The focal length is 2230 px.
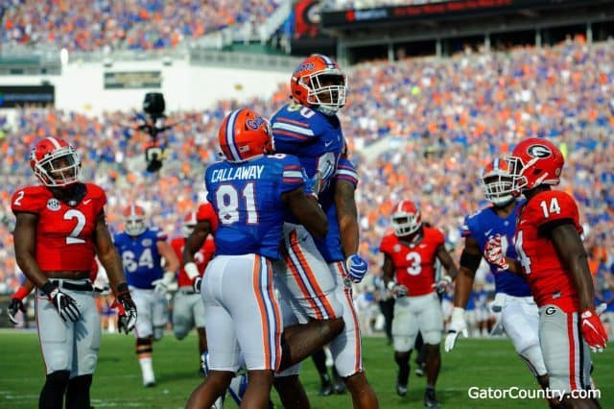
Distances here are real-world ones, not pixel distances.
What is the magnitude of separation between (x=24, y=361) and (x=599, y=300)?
461 inches

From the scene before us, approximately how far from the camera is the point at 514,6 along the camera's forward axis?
71.7 meters

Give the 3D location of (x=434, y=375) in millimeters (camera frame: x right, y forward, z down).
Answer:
(1228, 21516, 1654)

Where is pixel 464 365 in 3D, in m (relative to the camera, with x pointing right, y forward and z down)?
(2.06, 29.05, 2.10)

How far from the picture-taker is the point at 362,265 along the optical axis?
13.9 m

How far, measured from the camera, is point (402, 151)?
58.5 meters

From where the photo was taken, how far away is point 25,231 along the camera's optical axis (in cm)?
1500

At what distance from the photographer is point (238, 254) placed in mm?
13000

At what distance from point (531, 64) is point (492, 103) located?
323 cm

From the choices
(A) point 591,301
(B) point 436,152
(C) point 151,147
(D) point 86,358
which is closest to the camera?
(A) point 591,301

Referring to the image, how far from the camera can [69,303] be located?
1475 cm

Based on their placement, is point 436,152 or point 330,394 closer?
point 330,394

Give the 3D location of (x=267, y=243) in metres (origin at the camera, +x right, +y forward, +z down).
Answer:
(-0.23, 13.02, 0.23)

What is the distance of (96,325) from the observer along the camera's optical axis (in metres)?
15.4

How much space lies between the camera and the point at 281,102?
71.1 metres

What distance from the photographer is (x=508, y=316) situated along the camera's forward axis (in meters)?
17.6

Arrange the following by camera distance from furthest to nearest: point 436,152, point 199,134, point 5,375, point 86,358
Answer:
point 199,134
point 436,152
point 5,375
point 86,358

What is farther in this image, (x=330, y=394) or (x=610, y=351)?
(x=610, y=351)

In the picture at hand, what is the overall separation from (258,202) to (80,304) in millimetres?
2672

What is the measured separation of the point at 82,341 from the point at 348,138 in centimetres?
4724

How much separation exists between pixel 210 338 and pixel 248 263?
2.19 ft

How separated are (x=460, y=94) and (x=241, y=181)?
50.2 m

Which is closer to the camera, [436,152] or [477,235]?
[477,235]
